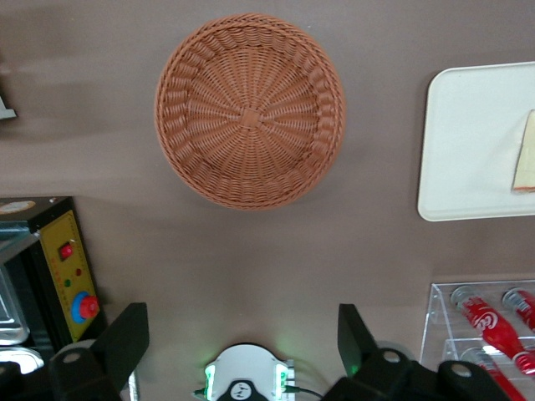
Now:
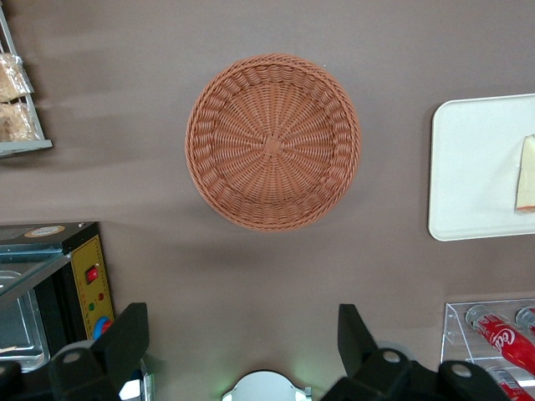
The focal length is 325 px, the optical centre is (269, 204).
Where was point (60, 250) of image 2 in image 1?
[26, 228]
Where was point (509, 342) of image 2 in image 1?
[491, 326]
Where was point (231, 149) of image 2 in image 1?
[207, 121]
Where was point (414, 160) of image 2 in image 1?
[405, 135]
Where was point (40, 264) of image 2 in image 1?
[6, 243]
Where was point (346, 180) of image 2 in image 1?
[328, 156]
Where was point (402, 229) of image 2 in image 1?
[390, 208]
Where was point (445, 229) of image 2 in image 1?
[435, 209]
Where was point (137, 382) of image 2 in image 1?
hidden
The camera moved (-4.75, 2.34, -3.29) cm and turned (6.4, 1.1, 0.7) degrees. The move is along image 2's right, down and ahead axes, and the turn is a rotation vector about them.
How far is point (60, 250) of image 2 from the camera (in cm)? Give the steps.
In image 1: (26, 228)
Lens distortion: small
Without the rotation = (26, 228) rotated by (-6.4, -1.1, -0.7) degrees = (13, 269)
Shift in x = 13 - 60 = -47 px
Pixels from centre = 13 - 269 = -256 px
Depth = (focal length * move right - pixels from centre * move ahead) / shift = (325 * (-4.75) - (-256) * (-3.29)) / (-47) = (-1543.75 - 842.24) / (-47) = -2385.99 / (-47) = 50.8 cm
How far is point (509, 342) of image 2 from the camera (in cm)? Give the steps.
In image 1: (491, 326)
Lens distortion: small
Without the rotation = (491, 326) rotated by (-6.4, -1.1, -0.7) degrees = (494, 365)
Shift in y = 365 - 342 = 23 px
Pixels from centre = 365 - 204 = 161 px
Depth = (focal length * move down - pixels from centre * move ahead) / shift = (325 * 2.34 - 161 * (-3.29)) / 23 = (760.5 - (-529.69)) / 23 = 1290.19 / 23 = 56.1 cm
